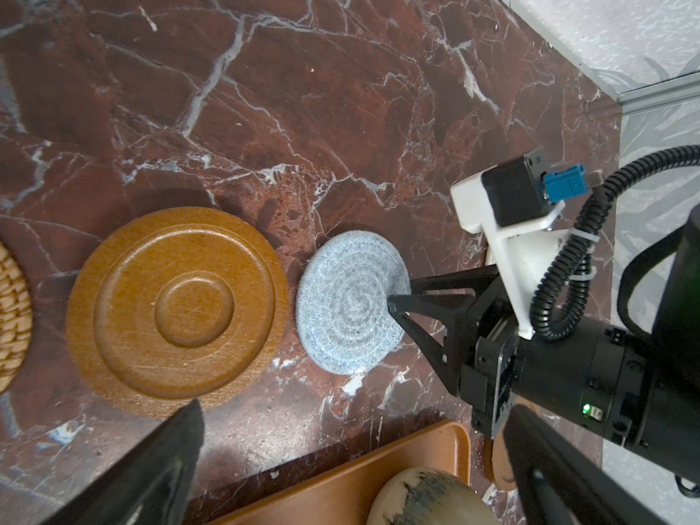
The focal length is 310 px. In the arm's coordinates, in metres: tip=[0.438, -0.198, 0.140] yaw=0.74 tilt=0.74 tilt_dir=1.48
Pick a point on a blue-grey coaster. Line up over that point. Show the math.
Blue-grey coaster: pixel (350, 331)
Spot straight below the gripper: (239, 335)
Error right in the picture ≈ 0.083 m
Error up in the picture ≈ -0.010 m
Picture right, in the arm's axes = (cos(yaw), sin(yaw)) = (cos(0.74), sin(0.74)) = (0.738, 0.674)
Picture up, in the arm's axes = (-sin(yaw), cos(yaw)) = (-0.674, 0.738)
Move = error right × picture right + error up × picture up = 0.083 × (0.738, 0.674) + (-0.010) × (-0.674, 0.738) = (0.068, 0.049) m
Goal = tip + move = (0.438, -0.198) + (0.068, 0.049) = (0.506, -0.149) m
Distance to move = √(0.068² + 0.049²) = 0.084 m
Lined up already (within 0.02 m)? 0.084 ≥ 0.02, so no
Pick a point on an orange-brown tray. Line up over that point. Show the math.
Orange-brown tray: pixel (334, 498)
Spot straight below the gripper: (239, 335)
Error right in the picture ≈ 0.072 m
Error up in the picture ≈ -0.130 m
Picture right, in the arm's axes = (cos(yaw), sin(yaw)) = (cos(0.74), sin(0.74)) = (0.738, 0.674)
Picture up, in the arm's axes = (-sin(yaw), cos(yaw)) = (-0.674, 0.738)
Move = error right × picture right + error up × picture up = 0.072 × (0.738, 0.674) + (-0.130) × (-0.674, 0.738) = (0.141, -0.047) m
Goal = tip + move = (0.438, -0.198) + (0.141, -0.047) = (0.579, -0.245) m
Distance to move = √(0.141² + (-0.047)²) = 0.149 m
Lined up already (within 0.02 m)? 0.149 ≥ 0.02, so no
